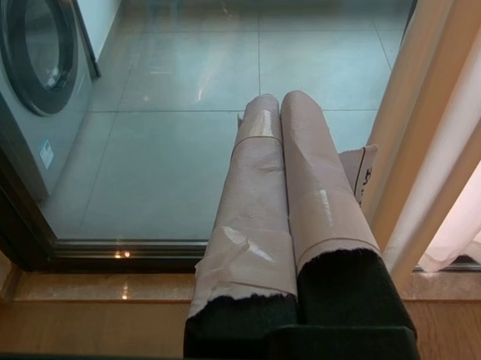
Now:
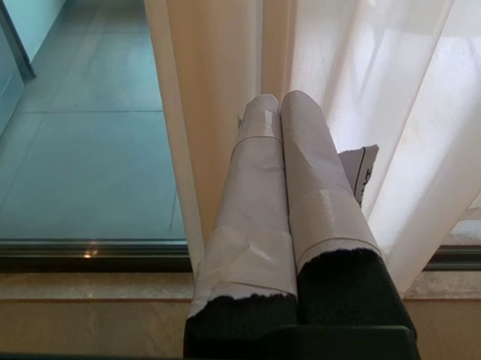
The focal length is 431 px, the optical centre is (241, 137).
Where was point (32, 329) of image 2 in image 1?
[139, 331]
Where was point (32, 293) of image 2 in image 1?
[134, 293]
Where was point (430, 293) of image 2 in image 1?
out of view
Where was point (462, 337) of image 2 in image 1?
out of view
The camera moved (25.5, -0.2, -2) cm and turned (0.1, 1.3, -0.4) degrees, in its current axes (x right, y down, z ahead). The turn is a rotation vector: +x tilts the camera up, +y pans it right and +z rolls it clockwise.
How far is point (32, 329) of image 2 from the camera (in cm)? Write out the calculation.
In image 1: (139, 331)
Lens distortion: small
Corrected for the turn = (139, 331) rotated by (-0.1, -1.3, 0.4) degrees = (127, 332)
Parallax in x = 127 - 32 = 95 px
Pixels from centre = 127 - 241 = -114 px
Depth = (focal length * move right - pixels from centre * move ahead) / parallax = (431 * 25.5 - (-114) * (-2)) / 95 = (10990.5 - 228) / 95 = 10762.5 / 95 = 113.3 cm
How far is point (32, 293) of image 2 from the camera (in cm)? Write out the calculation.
In image 1: (134, 293)
Lens distortion: small
Corrected for the turn = (134, 293) rotated by (-0.1, -1.3, 0.4) degrees = (122, 294)
Parallax in x = 122 - 32 = 90 px
Pixels from centre = 122 - 241 = -119 px
Depth = (focal length * move right - pixels from centre * move ahead) / parallax = (431 * 25.5 - (-119) * (-2)) / 90 = (10990.5 - 238) / 90 = 10752.5 / 90 = 119.5 cm
